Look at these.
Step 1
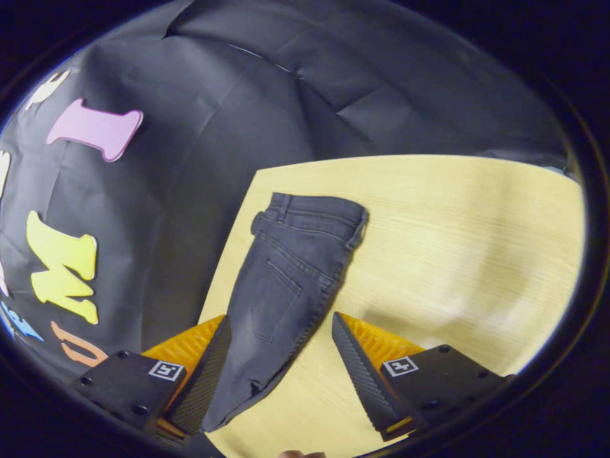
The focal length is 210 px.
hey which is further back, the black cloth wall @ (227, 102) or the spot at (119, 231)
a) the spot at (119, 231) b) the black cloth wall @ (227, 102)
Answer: b)
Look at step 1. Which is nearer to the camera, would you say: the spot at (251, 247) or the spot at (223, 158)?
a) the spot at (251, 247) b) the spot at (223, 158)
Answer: a)
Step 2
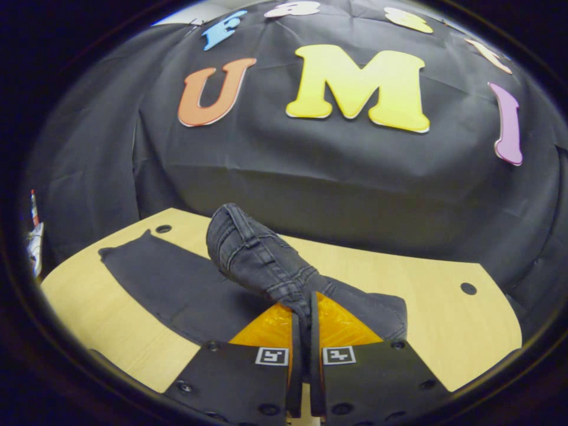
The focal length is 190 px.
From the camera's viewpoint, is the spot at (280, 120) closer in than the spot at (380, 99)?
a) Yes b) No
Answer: b)
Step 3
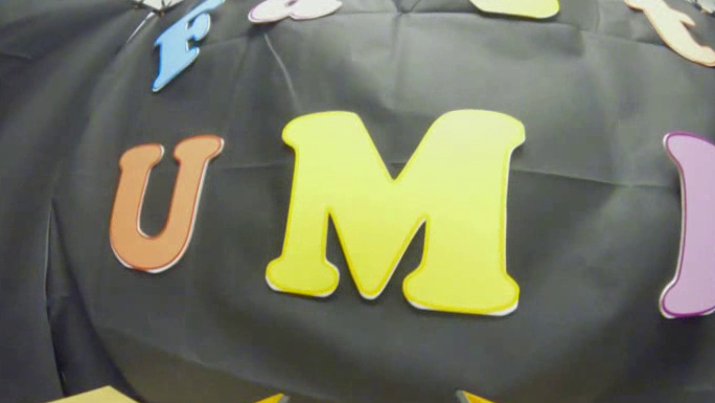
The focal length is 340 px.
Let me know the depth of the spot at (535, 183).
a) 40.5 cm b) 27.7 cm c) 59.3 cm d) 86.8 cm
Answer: a)
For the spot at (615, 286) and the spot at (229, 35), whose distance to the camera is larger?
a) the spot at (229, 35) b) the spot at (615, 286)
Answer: a)
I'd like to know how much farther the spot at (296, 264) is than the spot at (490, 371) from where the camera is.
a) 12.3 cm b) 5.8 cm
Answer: a)
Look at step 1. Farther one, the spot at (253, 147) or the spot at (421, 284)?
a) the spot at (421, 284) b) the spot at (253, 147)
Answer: b)
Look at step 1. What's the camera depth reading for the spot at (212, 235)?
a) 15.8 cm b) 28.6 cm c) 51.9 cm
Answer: c)
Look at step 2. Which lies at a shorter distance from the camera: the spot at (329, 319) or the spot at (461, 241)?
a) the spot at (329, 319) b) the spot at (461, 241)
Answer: a)
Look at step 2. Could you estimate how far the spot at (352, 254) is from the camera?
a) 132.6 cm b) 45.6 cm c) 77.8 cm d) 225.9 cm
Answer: b)
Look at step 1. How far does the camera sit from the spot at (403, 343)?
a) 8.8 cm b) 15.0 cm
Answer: a)
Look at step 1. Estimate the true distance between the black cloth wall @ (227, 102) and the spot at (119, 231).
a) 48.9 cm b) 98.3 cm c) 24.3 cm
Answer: a)
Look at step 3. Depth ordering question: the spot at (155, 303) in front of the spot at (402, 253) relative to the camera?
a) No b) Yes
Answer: a)
